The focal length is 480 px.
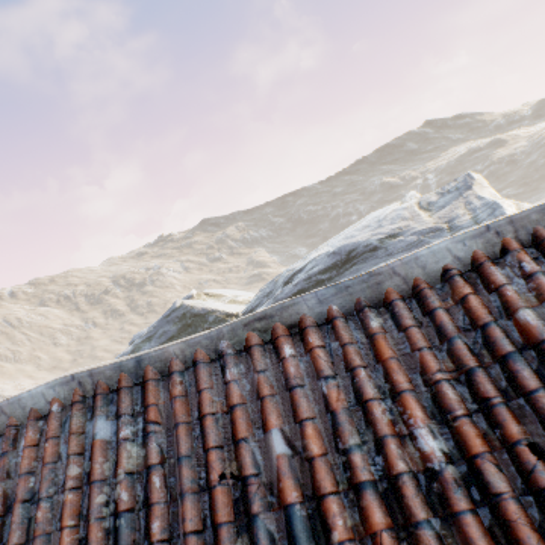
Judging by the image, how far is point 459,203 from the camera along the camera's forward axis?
64.0ft

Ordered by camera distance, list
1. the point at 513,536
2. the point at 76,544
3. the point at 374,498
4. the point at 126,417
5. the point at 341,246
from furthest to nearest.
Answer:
the point at 341,246 > the point at 126,417 > the point at 76,544 > the point at 374,498 > the point at 513,536

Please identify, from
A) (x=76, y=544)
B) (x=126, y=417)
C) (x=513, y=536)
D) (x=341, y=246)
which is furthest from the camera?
(x=341, y=246)

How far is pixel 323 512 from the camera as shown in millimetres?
2373

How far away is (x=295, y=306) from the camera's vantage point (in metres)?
3.22

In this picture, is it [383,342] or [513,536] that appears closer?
[513,536]

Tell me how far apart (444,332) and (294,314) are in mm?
902

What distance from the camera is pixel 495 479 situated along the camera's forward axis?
7.47ft

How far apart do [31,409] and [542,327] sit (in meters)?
3.27

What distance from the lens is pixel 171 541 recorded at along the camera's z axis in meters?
2.48

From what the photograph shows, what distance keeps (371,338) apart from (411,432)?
2.00 ft

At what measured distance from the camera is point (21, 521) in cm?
275

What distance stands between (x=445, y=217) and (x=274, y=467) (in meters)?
18.0

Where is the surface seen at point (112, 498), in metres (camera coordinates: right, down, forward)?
(-0.94, 1.34, 2.72)

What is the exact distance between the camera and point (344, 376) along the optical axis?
2885 millimetres

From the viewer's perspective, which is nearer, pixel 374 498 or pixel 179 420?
pixel 374 498

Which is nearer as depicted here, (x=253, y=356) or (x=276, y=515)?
(x=276, y=515)

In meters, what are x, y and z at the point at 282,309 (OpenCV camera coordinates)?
(0.05, 0.26, 3.23)

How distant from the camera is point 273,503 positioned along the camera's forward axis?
2.49 metres

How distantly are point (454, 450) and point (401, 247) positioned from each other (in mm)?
16945

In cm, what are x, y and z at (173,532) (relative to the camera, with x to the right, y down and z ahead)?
(-54, 140, 252)

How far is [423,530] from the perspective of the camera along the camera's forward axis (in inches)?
86.6

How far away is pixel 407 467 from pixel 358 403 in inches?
17.0
